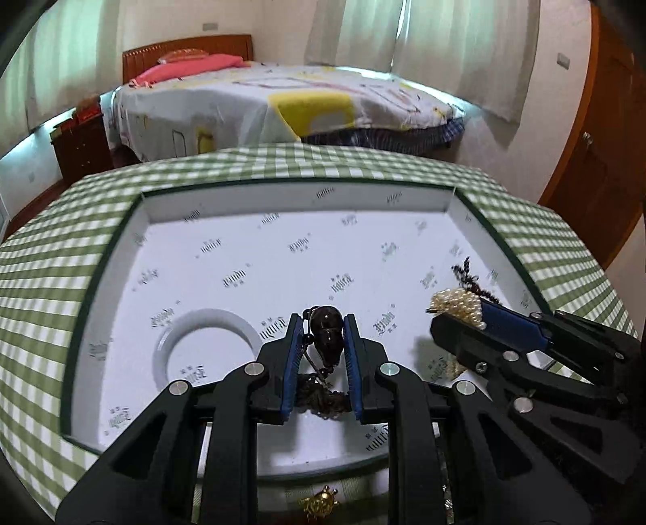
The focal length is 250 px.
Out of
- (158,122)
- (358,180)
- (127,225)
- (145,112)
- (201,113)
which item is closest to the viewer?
(127,225)

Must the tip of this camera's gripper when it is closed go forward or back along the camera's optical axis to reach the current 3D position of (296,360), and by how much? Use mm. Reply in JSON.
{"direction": "back", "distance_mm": 40}

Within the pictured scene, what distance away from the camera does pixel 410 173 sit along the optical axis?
1.248 ft

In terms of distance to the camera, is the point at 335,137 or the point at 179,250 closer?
the point at 179,250

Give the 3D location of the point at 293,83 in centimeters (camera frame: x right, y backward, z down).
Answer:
(-7.6, -51.7, -45.2)

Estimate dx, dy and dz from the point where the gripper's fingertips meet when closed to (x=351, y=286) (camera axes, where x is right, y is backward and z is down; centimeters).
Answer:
(2.0, -4.7, -1.6)

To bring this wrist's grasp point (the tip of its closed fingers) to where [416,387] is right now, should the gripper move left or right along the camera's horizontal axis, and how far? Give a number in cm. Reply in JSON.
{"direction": "right", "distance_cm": 2.9}

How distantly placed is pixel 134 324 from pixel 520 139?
1.804 meters

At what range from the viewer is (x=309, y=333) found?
0.123m

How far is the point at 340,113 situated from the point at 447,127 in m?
1.002

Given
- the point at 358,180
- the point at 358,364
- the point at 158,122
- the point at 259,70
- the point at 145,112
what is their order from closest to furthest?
the point at 358,364 → the point at 358,180 → the point at 158,122 → the point at 145,112 → the point at 259,70

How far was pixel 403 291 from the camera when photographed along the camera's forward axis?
179mm

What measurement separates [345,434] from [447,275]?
5.98 inches

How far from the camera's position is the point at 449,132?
3.675ft

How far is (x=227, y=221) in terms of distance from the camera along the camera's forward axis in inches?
8.32

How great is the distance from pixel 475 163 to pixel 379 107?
3.885 ft

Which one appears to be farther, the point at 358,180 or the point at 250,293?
the point at 358,180

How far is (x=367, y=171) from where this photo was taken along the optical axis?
28.8cm

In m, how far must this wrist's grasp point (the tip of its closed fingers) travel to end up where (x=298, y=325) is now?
0.023

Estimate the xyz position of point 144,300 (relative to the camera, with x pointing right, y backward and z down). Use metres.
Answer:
(-0.130, -0.144, 0.029)

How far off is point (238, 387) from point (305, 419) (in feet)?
0.210

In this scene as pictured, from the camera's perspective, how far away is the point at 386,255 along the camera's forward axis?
0.203 m

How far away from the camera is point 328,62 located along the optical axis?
4.827ft

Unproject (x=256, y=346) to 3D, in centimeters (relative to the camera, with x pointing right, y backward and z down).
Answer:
(-3.8, -13.4, 4.9)

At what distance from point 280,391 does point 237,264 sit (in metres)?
0.126

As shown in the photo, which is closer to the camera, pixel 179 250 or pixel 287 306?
pixel 287 306

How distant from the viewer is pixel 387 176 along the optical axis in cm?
29.3
